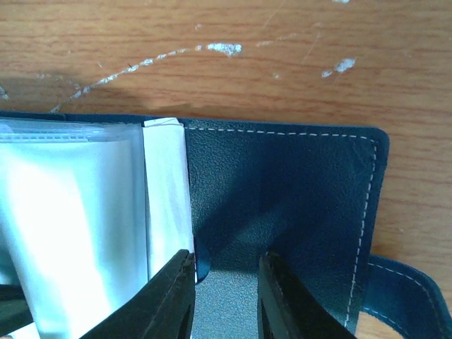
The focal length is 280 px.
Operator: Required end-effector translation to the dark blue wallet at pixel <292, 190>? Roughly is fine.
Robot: 19 mm right / 27 mm up / 4 mm forward
